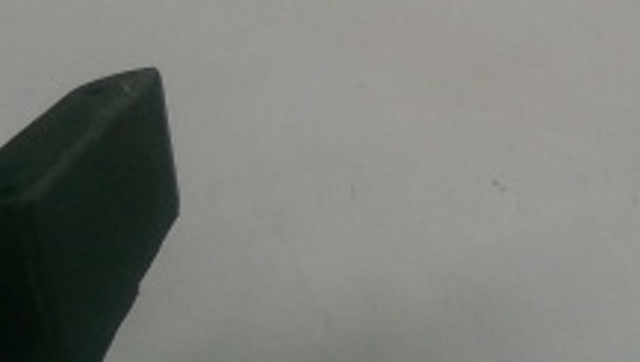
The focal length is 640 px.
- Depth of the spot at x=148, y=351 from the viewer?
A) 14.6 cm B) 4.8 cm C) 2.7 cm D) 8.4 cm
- A
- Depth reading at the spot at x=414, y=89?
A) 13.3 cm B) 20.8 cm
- B
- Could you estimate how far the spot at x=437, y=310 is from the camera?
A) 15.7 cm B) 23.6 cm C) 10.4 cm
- A
